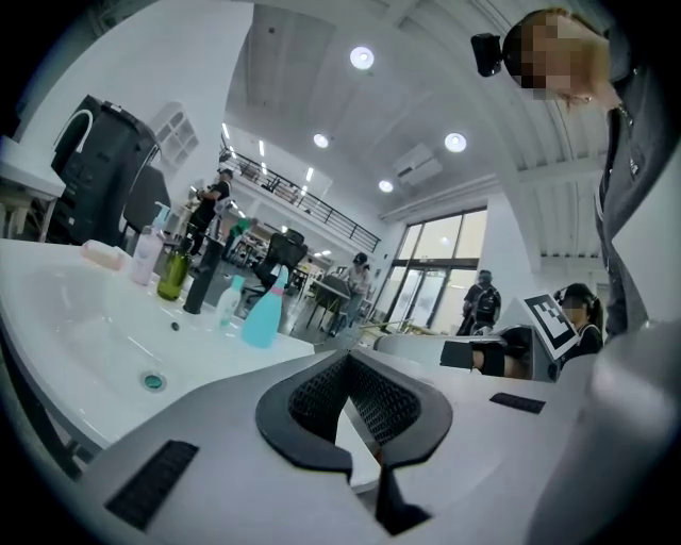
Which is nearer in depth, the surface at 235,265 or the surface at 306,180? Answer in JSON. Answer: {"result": "surface at 235,265"}
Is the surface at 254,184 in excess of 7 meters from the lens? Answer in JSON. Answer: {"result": false}
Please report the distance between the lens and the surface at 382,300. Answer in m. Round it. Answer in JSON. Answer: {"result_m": 5.6}
